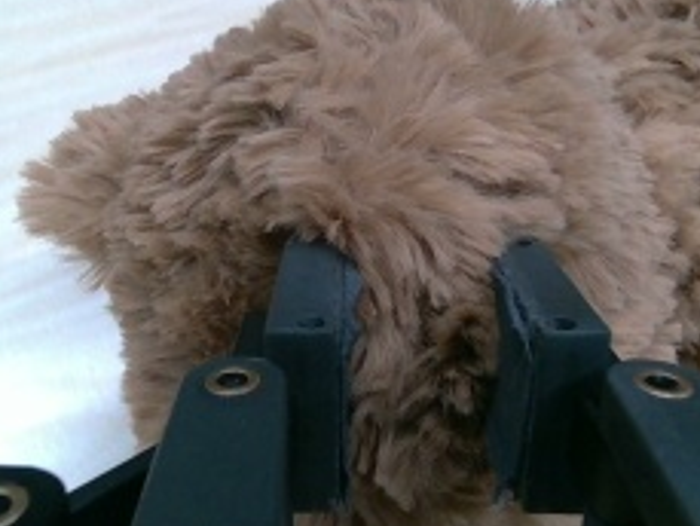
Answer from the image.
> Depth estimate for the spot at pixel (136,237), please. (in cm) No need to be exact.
11 cm
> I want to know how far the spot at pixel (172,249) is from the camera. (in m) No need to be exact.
0.11 m
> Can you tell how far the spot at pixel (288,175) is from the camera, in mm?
95 mm
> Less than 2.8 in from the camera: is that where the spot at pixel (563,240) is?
no
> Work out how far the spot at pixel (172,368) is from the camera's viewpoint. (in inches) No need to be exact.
5 in
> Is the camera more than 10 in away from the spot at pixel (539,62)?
no
